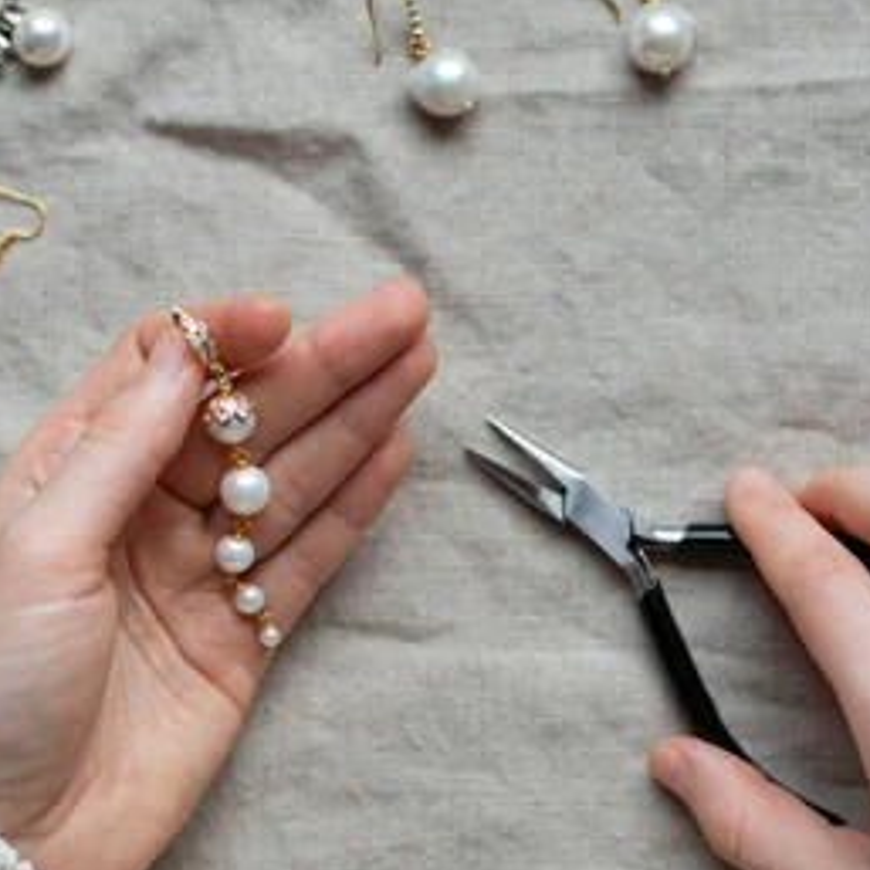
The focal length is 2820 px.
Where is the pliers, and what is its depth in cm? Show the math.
Pixel: (638, 570)
Edge pixels: (489, 418), (844, 824)
Size in the image = sqrt((844 - 489)^2 + (824 - 418)^2) = 539 px
Real size ≈ 10.5 cm
Depth = focal length * real size / size in the image = 2820 * 10.5 / 539 = 54.9 cm
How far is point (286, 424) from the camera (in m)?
0.540
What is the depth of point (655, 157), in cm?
55.9
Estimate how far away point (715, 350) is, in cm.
55.7
